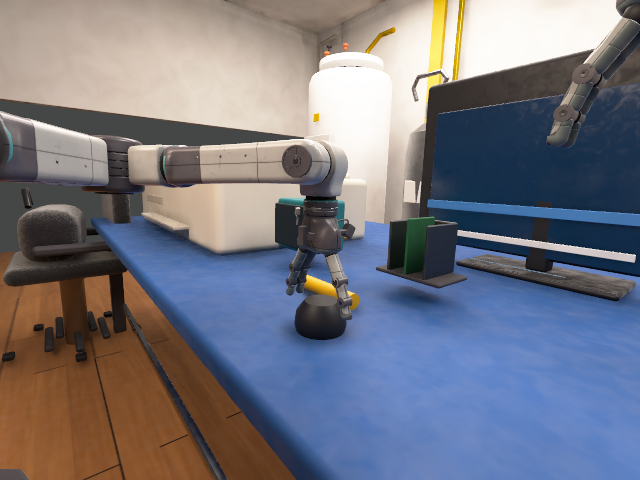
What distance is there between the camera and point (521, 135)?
100.2 centimetres

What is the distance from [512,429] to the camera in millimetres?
373

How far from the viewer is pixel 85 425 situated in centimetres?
135.9

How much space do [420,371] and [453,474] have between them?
0.174 metres

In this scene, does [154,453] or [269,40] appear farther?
[269,40]

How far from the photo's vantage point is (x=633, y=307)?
77.3 centimetres

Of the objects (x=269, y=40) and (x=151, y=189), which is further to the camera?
(x=269, y=40)

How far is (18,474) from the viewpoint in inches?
10.33

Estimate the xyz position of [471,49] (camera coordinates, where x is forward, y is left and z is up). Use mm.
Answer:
(3714, -1684, 2118)

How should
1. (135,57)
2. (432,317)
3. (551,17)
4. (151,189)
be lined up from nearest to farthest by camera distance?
1. (432,317)
2. (151,189)
3. (551,17)
4. (135,57)

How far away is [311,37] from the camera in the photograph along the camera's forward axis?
18.534 feet

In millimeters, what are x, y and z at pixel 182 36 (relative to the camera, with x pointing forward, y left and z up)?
(4434, 1825, 2702)

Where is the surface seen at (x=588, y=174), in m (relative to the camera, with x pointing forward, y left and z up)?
(0.886, -0.712, 0.174)

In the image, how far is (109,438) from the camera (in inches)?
51.01

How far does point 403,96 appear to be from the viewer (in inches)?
175.75

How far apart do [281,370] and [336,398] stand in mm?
96

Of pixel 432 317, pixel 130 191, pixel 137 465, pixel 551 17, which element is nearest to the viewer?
pixel 130 191

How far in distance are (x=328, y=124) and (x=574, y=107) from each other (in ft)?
10.753

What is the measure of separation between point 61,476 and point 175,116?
4346 millimetres

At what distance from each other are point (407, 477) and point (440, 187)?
3.507 feet

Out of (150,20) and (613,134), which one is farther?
(150,20)

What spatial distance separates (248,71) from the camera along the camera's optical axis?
5.064 meters

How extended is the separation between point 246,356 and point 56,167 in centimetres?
37.0
